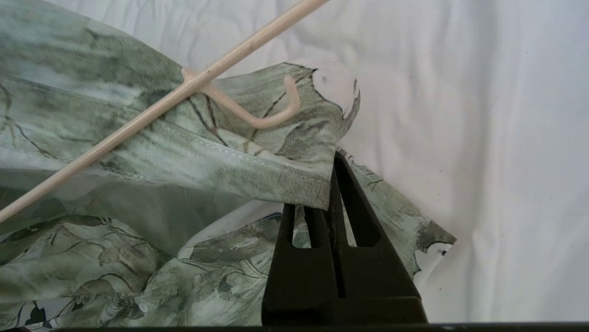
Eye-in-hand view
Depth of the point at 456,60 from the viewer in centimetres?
21.4 cm
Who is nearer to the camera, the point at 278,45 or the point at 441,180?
The point at 441,180
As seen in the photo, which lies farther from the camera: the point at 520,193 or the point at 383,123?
The point at 383,123
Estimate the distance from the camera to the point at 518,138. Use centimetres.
19.7 cm
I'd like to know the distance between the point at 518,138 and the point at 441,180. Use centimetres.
5.5 cm
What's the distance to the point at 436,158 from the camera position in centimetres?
22.0 cm
